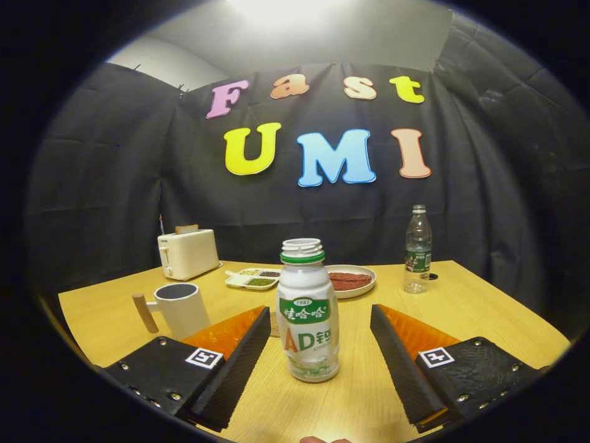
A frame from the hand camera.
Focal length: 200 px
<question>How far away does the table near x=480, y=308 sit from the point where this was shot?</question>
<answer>It's roughly 22.6 cm from the lens.</answer>
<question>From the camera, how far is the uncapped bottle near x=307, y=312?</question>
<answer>Maybe 15.7 cm.</answer>
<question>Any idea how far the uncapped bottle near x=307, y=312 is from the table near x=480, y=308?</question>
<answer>Just about 35.6 cm.</answer>
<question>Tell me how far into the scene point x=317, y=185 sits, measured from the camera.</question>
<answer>86.7 cm or so.</answer>
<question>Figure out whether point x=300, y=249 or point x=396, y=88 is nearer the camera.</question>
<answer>Point x=300, y=249, I think.</answer>
